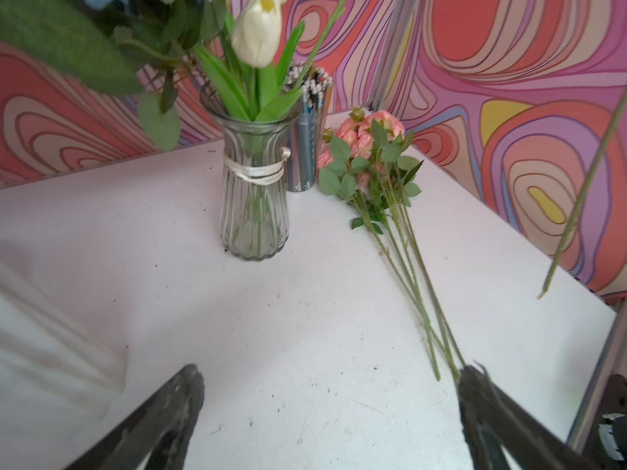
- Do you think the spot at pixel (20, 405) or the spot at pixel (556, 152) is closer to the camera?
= spot at pixel (20, 405)
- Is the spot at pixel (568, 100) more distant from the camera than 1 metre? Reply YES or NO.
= NO
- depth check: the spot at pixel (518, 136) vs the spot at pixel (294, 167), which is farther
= spot at pixel (518, 136)
